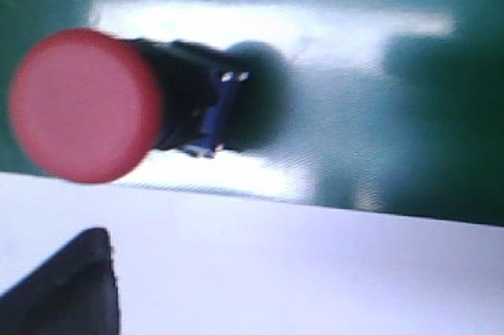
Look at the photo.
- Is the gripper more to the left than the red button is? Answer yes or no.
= no
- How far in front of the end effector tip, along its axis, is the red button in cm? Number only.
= 1.7
